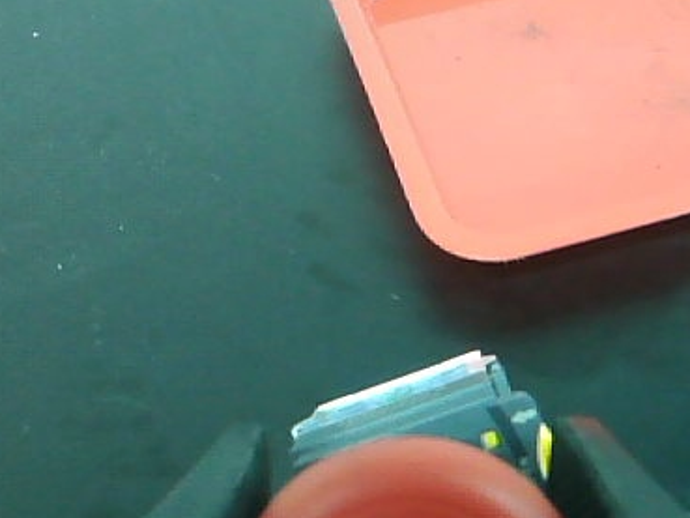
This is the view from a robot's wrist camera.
[INFO] depth offset the spot at <670, 94> relative to the spot at <543, 345>: 8.5 centimeters
[INFO] range to the spot at <152, 19>: 57.9 centimeters
[INFO] distance camera to the spot at <19, 277>: 45.8 centimeters
[INFO] the spot at <281, 313> / the spot at <270, 42> distance: 19.9 centimeters
[INFO] the spot at <279, 316> ↔ the spot at <152, 19> distance: 24.8 centimeters
[INFO] the spot at <270, 42> or the spot at <279, 316> in front: the spot at <279, 316>
